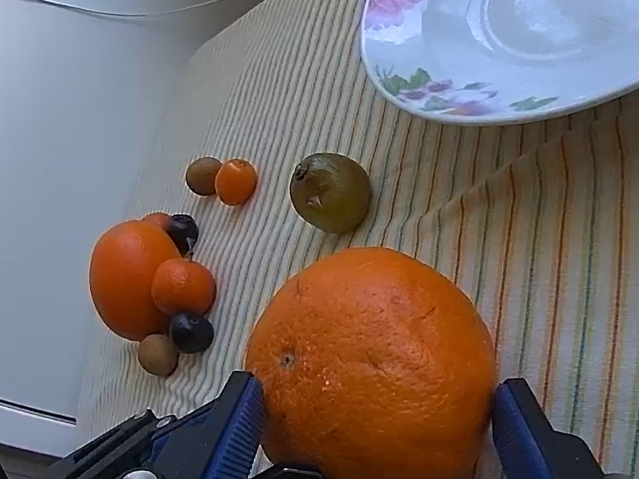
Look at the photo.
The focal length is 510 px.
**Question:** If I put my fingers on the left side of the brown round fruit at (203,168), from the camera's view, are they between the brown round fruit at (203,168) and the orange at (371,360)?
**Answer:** no

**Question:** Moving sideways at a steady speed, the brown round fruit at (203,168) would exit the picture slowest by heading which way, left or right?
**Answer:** right

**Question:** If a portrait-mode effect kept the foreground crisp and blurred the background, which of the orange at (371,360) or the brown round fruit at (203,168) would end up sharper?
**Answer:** the orange

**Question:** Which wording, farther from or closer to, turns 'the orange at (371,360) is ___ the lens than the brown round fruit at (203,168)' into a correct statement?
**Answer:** closer to

